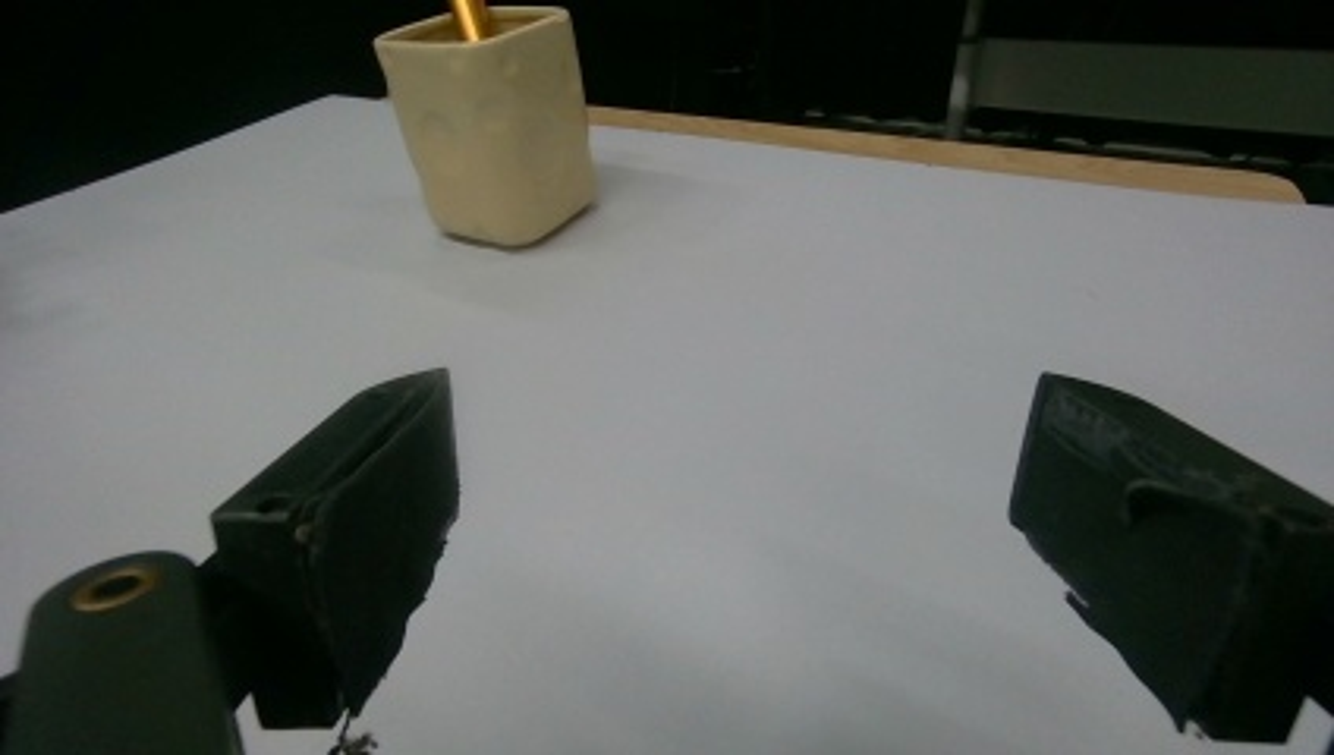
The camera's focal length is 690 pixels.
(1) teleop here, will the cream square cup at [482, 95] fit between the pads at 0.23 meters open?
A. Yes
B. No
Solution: A. Yes
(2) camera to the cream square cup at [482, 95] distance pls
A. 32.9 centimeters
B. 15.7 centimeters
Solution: A. 32.9 centimeters
